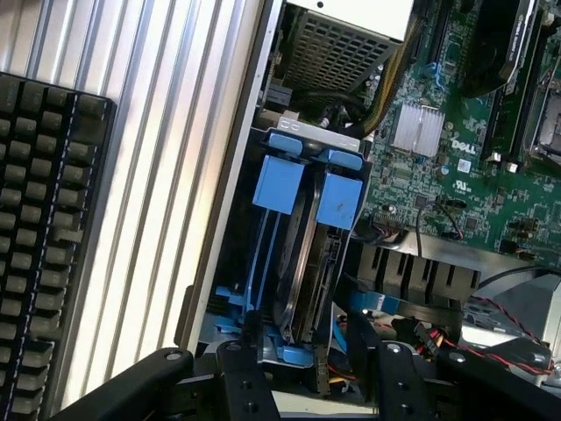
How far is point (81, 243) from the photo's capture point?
300 mm

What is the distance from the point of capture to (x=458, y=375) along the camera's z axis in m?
0.093

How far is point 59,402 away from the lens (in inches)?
12.29

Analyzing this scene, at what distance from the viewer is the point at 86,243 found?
1.020 ft

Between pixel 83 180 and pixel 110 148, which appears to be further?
pixel 110 148

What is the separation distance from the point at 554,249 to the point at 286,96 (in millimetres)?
345

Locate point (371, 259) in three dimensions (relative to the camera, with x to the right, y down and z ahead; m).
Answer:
(0.067, 0.033, 0.252)

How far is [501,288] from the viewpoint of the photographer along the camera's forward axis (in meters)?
0.347

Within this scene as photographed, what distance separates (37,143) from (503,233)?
17.19 inches

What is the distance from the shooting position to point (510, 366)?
0.713 feet

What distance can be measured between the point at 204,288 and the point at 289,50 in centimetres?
14.4

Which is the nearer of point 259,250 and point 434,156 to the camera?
point 259,250

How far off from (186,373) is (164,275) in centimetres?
24.6

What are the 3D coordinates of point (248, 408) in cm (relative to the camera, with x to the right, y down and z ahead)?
(-0.7, 4.2, 7.5)

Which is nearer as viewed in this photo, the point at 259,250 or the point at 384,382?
the point at 384,382

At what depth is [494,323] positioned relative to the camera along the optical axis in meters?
0.295

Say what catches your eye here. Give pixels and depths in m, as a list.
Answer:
- disk (308, 264): 0.189 m
- keyboard (44, 246): 0.286 m

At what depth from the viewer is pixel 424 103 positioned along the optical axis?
13.03 inches
